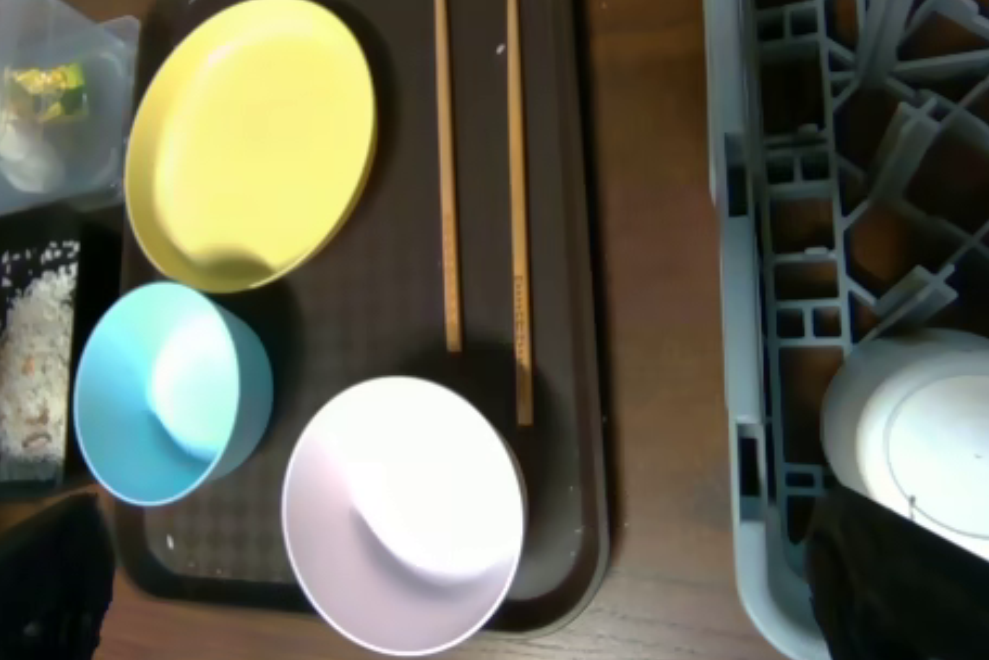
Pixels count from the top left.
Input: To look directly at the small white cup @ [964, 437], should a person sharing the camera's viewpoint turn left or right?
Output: right
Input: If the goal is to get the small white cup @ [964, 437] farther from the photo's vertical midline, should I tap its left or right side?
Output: left
